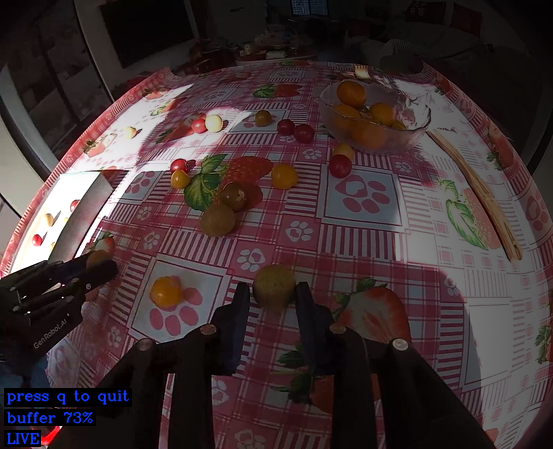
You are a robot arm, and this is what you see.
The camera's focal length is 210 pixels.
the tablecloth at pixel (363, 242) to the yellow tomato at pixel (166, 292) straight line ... 0.140 meters
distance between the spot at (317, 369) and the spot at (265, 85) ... 0.432 meters
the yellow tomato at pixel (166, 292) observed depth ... 0.124 meters
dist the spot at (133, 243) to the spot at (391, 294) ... 0.217 meters
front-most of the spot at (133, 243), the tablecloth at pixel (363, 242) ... The tablecloth at pixel (363, 242)
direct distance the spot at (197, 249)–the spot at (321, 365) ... 0.126 meters
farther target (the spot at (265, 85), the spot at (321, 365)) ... The spot at (265, 85)
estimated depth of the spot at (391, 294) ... 0.119 meters
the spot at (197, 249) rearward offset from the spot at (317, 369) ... 0.097 meters
